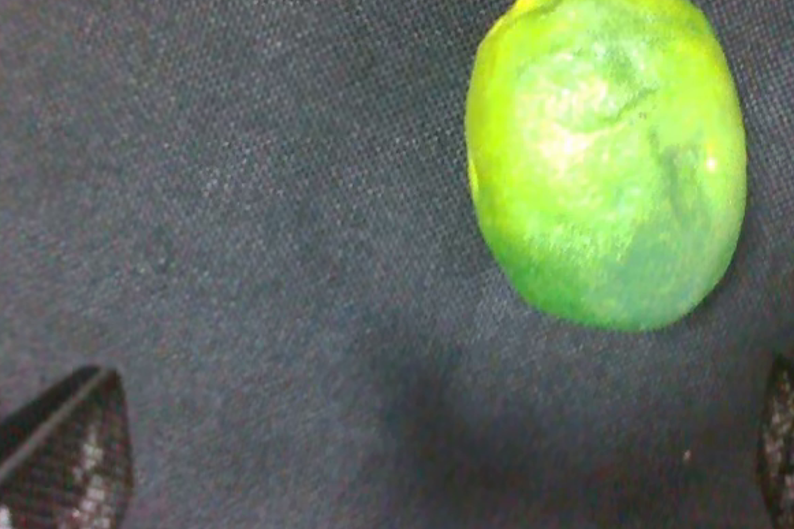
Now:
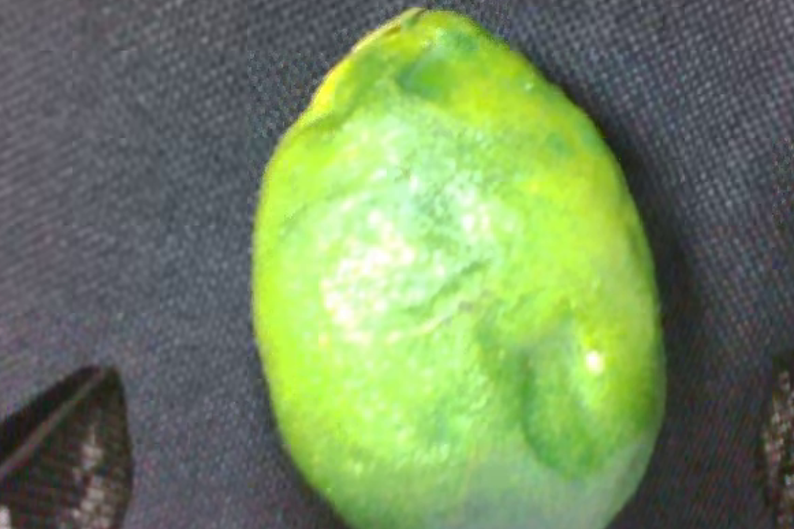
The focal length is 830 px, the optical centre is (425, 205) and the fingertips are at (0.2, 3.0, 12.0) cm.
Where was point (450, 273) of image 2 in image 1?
[631, 95]
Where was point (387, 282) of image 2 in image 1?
[590, 102]
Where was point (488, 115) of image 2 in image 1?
[651, 4]
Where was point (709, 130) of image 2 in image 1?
[756, 62]
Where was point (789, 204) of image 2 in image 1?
out of view
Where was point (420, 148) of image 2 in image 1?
[610, 20]
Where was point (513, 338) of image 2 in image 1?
[668, 140]
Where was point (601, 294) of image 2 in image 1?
[720, 120]
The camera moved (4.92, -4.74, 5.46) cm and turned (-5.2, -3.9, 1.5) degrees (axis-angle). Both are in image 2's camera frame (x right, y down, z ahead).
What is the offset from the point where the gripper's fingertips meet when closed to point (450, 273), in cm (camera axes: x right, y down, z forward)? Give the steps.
Match in image 1: (631, 95)
Lens distortion: small
With the camera's turn undone = (631, 95) rotated by (5.2, 3.9, -1.5) degrees = (692, 8)
Shift in y = 8 − 273 = -265 px
Pixels from centre = 8 − 205 = -197 px
Depth = (focal length × move down − pixels from centre × move ahead) / shift = (830 × (-4.74) − (-197) × 5.46) / (-265) = (-3934.2 − (-1075.62)) / (-265) = -2858.58 / (-265) = 10.8 cm
Right of the camera = (x − centre x) × depth / focal length = (450 − 425) × 10.8 / 830 = 0.3 cm
Down from the camera = (y − centre y) × depth / focal length = (273 − 205) × 10.8 / 830 = 0.9 cm
Offset = (right, down, depth) − fingertips = (0.3, 0.9, 10.8) − (0.2, 3.0, 12.0) = (0.1, -2.1, -1.2) cm
Between the fingers? no
